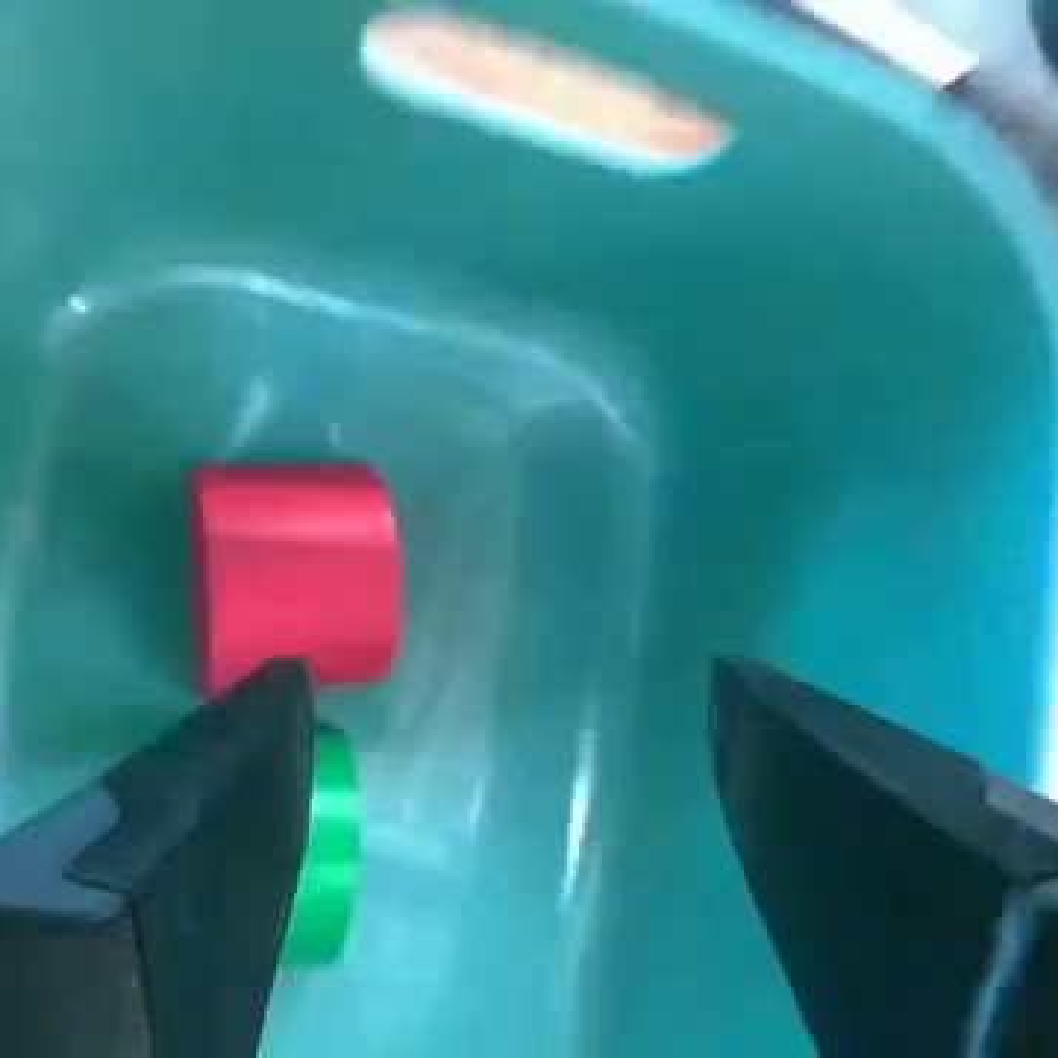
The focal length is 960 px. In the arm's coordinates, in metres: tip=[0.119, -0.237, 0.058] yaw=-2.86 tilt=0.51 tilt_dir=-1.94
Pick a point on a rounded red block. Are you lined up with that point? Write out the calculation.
Rounded red block: pixel (292, 518)
Where the gripper would land: (418, 659)
Offset right in the picture ≈ -0.020 m
Offset up in the picture ≈ 0.021 m
Picture right, in the arm's axes = (cos(yaw), sin(yaw)) = (cos(-2.86), sin(-2.86)) = (-0.961, -0.278)
Picture up, in the arm's axes = (-sin(yaw), cos(yaw)) = (0.278, -0.961)
Move = offset right * picture right + offset up * picture up = -0.020 * (-0.961, -0.278) + 0.021 * (0.278, -0.961) = (0.025, -0.015) m
Goal = tip + move = (0.119, -0.237) + (0.025, -0.015) = (0.144, -0.252) m
Length of the move = sqrt(0.025^2 + (-0.015)^2) = 0.029 m
Lined up (within 0.02 m)? 0.029 >= 0.02, so no
